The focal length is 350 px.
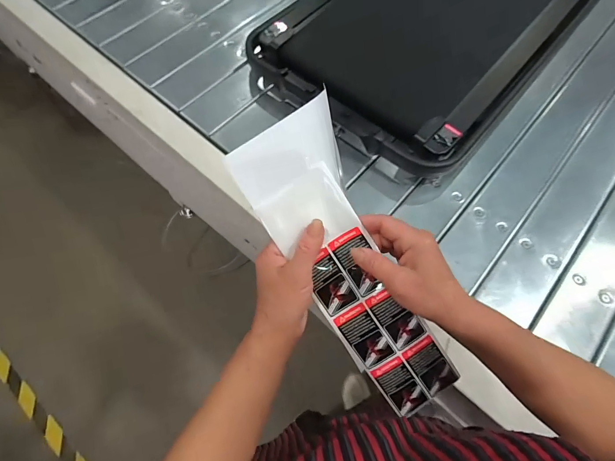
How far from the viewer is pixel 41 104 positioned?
1.84 meters

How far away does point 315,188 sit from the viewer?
0.32 metres

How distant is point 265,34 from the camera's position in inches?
30.97

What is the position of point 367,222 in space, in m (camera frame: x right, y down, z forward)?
(0.056, -0.008, 0.326)

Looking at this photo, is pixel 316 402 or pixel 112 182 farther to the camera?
pixel 112 182

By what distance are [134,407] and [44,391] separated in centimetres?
30.1

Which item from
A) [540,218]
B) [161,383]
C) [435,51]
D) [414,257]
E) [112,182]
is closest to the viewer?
[414,257]

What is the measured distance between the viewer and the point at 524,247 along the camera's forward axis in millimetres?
661

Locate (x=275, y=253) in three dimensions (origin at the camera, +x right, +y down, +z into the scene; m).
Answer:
(-0.029, 0.021, 0.320)

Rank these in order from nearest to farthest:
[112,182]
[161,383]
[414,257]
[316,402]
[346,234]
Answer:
1. [414,257]
2. [346,234]
3. [316,402]
4. [161,383]
5. [112,182]

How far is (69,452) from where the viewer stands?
1172 millimetres

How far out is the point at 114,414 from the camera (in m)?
1.27

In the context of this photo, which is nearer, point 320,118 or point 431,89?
point 320,118

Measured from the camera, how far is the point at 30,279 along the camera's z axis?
1486 mm

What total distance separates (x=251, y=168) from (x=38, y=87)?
217.2 cm

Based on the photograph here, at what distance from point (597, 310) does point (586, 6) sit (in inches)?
32.09

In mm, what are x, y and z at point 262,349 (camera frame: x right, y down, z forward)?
(-39, 103, 300)

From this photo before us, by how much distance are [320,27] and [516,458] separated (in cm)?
118.5

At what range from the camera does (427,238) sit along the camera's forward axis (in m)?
0.30

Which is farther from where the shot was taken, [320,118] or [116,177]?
[116,177]

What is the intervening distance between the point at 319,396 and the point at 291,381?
106 millimetres

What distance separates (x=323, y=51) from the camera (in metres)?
1.14

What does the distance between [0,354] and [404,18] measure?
70.31 inches
